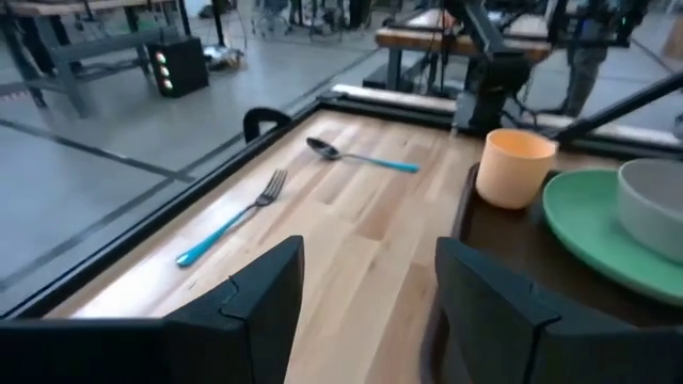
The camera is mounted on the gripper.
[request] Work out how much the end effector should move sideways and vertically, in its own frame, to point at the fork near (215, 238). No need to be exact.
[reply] 18 cm left, 15 cm down.
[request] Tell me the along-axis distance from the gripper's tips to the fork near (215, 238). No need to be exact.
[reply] Roughly 30 cm.
